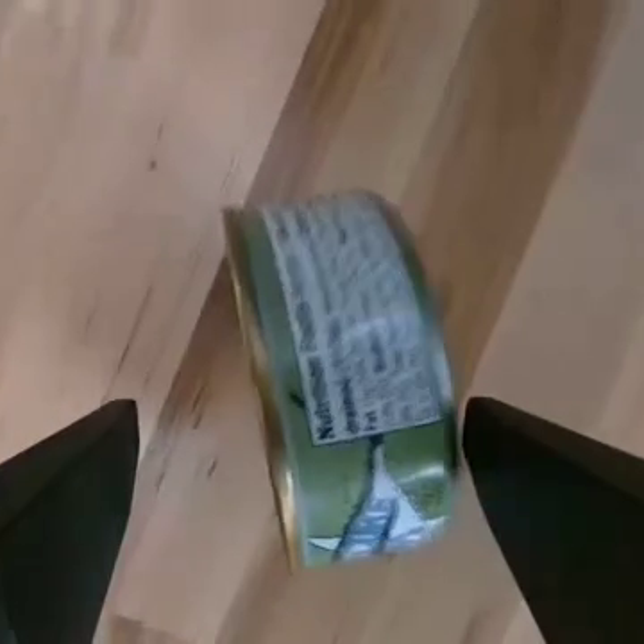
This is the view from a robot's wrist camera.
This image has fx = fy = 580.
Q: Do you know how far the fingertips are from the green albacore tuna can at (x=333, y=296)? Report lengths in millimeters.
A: 25 millimeters.
